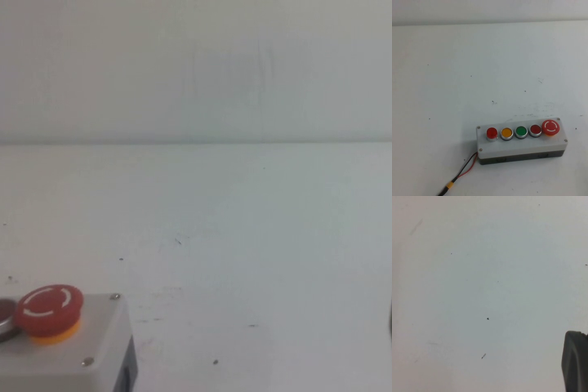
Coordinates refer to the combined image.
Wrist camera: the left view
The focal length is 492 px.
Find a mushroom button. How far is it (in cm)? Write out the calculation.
Pixel: (49, 306)
Edges: (48, 286), (48, 344)
Span in the image = 344 − 286 = 58 px
True span ≈ 3.6 cm
Depth = focal length × true span ÷ span in the image = 492 × 3.6 ÷ 58 = 30.5 cm
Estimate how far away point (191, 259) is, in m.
0.486
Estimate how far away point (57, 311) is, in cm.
28.9
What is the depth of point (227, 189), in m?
0.635
